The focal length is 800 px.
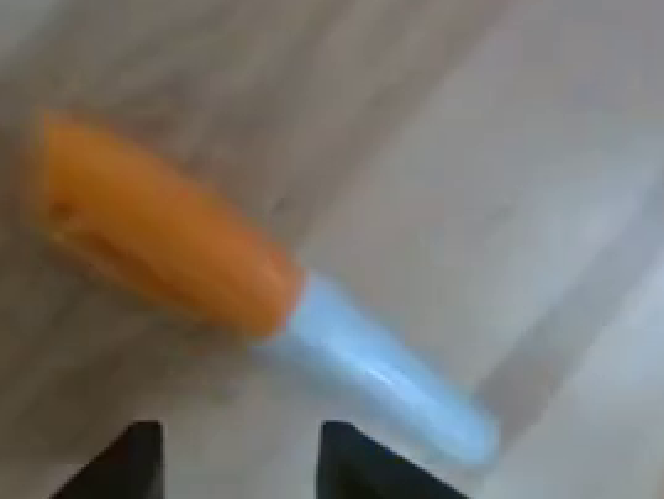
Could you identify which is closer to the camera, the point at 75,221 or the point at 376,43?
the point at 75,221

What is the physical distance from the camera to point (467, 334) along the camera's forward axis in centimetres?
13.3

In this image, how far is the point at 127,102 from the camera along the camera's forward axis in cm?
9.5

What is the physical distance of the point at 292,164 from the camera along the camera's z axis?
0.357 feet

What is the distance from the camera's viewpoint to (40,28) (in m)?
0.088

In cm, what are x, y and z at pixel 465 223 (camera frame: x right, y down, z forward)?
(1.9, -0.4, 12.6)

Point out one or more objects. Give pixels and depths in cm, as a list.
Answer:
- orange marker (228, 277): 9.6 cm

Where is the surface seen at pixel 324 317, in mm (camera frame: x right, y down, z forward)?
(-1, 9, 108)

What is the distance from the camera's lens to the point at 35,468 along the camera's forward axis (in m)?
0.100

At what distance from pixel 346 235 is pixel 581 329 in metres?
0.052

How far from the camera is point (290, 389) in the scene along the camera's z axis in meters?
0.118

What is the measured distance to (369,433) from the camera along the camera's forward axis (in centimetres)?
12.8

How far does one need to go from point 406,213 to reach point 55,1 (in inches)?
2.25

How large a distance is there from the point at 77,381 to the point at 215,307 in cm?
2.1

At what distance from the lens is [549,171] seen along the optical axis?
0.434 ft

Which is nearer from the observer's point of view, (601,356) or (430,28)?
(430,28)

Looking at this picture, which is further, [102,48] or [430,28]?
[430,28]
